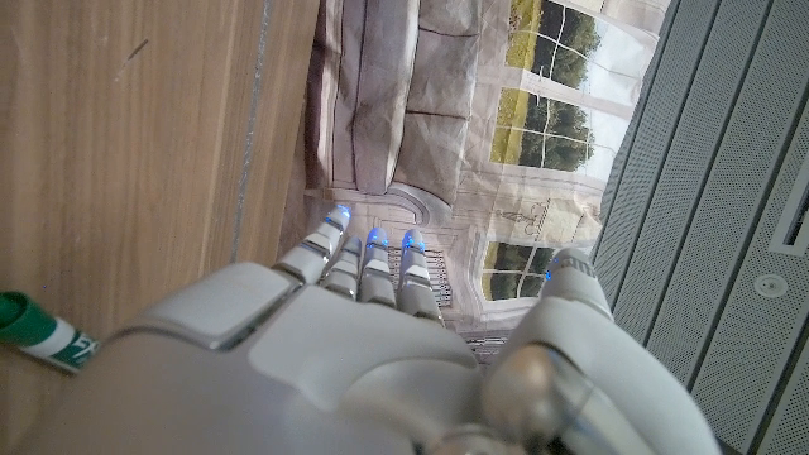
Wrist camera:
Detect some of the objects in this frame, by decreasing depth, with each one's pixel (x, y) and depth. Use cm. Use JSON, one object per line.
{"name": "grey perforated metal panel", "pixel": [680, 57], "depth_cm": 133.4}
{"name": "grey perforated metal panel", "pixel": [700, 128], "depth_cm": 121.6}

